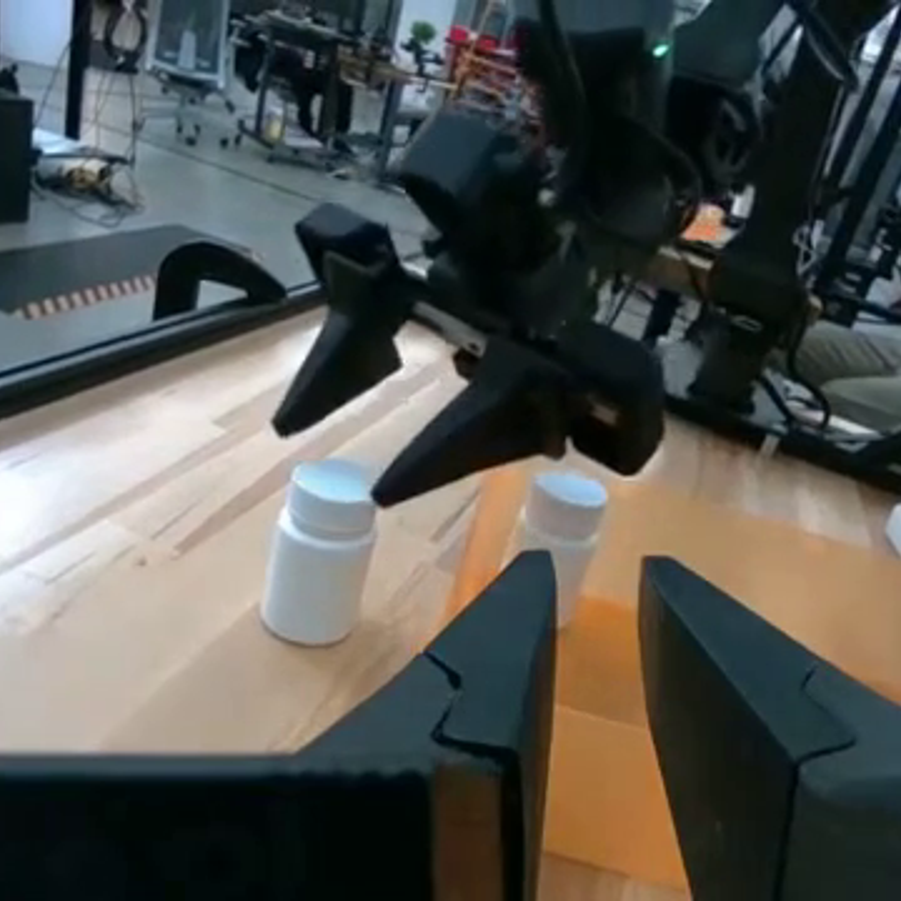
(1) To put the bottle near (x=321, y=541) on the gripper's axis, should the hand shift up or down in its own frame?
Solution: down
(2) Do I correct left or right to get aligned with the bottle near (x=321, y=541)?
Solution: left
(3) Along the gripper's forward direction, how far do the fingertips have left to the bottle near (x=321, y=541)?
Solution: 7.3 in
